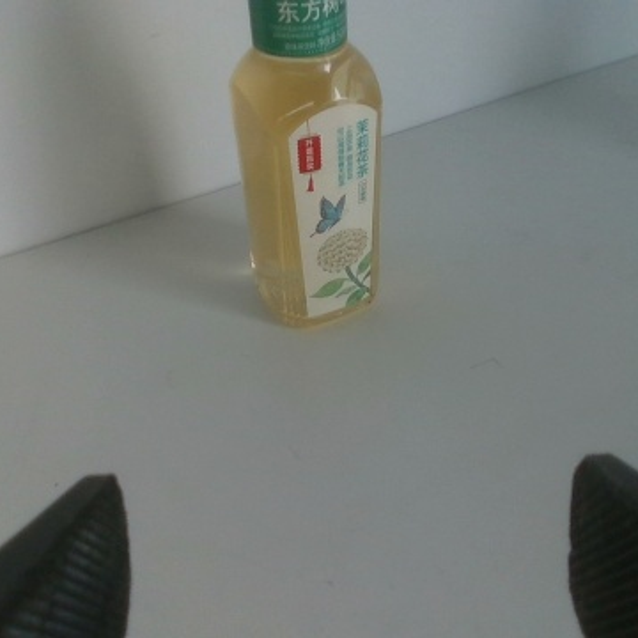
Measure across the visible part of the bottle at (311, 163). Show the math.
Actual size ≈ 6.3 cm
Endpoints: (240, 163), (380, 163)
Apparent size = 380 − 240 = 140 px
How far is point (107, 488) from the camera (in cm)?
11.1
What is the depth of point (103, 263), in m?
0.47
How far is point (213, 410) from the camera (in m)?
0.39
